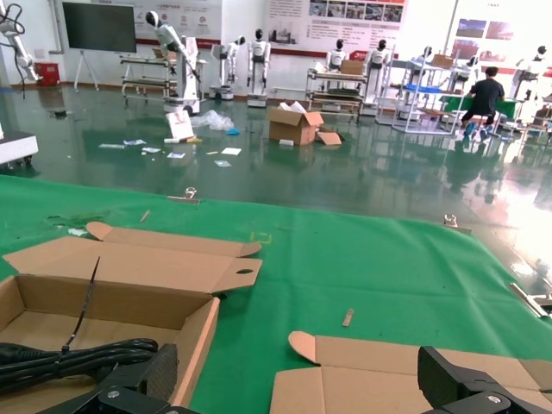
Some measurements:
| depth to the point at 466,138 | 504 cm. |
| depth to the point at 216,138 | 420 cm. |
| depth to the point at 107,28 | 562 cm. |
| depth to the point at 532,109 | 495 cm. |
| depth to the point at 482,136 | 512 cm. |
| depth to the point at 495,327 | 44 cm. |
